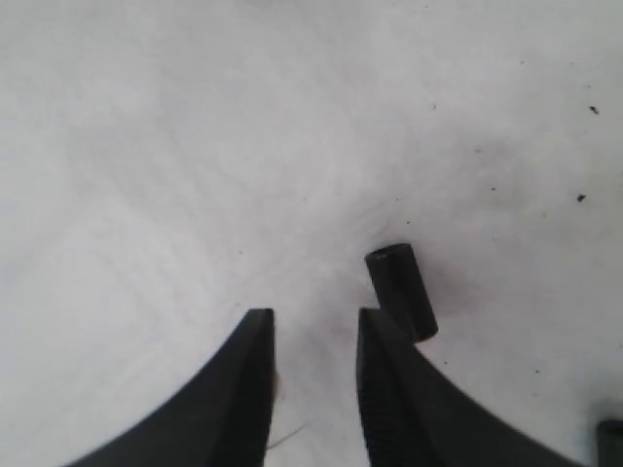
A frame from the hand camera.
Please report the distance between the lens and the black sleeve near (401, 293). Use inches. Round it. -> Approximately 7 inches.
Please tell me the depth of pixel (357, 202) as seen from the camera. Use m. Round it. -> Approximately 0.19 meters.
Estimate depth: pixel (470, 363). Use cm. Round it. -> I'd estimate 19 centimeters.
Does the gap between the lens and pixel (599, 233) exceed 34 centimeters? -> nope
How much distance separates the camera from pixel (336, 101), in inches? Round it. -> Around 7 inches.
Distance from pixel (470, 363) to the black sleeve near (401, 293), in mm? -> ~45 millimeters
